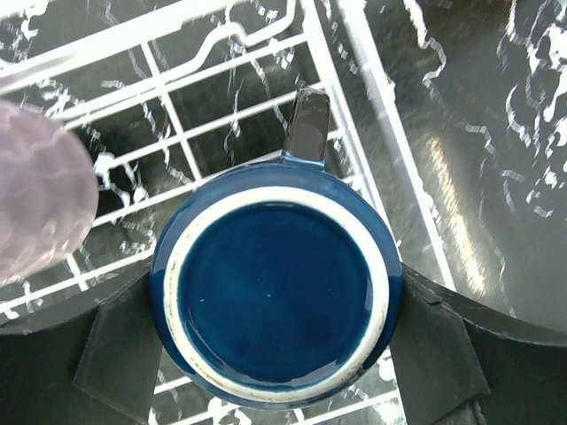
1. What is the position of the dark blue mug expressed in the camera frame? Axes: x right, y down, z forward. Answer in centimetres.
(-0.2, 2.1, 10.8)
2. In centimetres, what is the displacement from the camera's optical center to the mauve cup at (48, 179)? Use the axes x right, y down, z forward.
(-10.3, -1.6, 14.9)
